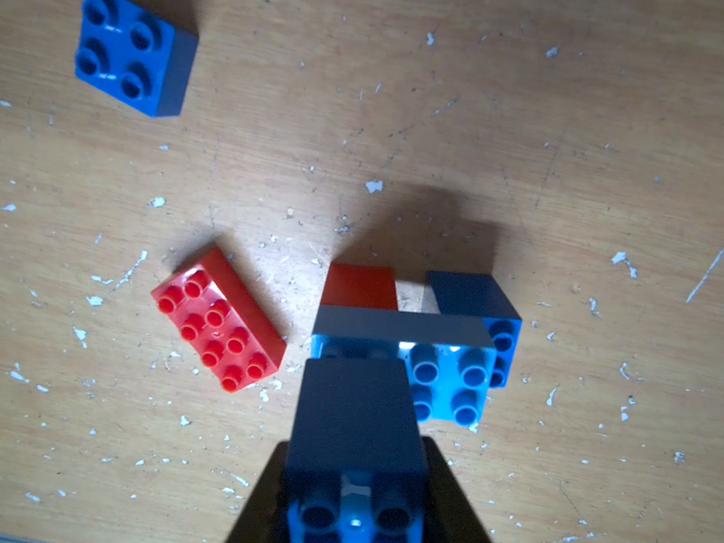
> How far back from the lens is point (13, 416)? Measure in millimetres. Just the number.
216
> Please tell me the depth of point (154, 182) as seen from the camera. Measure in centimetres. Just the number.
15.7
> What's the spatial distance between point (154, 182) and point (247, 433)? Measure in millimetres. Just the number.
149
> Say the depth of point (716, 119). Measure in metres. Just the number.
0.146
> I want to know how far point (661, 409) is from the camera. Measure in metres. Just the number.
0.203
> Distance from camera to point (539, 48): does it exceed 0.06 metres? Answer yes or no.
Yes.
